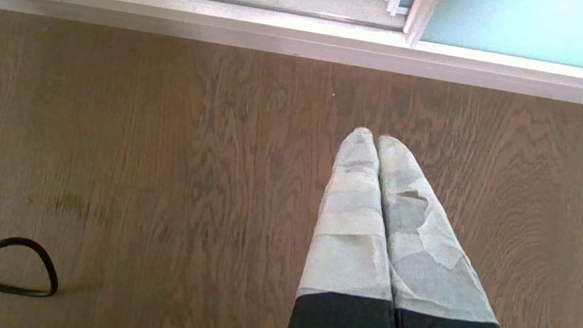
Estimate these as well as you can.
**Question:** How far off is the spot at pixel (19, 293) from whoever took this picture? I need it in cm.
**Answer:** 61.8 centimetres

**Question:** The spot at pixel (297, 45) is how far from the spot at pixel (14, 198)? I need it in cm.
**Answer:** 43.9 centimetres

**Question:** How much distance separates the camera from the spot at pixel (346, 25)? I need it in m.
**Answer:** 0.572 metres

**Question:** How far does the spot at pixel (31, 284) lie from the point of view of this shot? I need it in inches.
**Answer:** 24.4 inches

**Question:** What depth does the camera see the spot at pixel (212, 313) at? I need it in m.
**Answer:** 0.603 metres

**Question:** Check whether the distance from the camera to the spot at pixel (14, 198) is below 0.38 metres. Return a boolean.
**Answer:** false

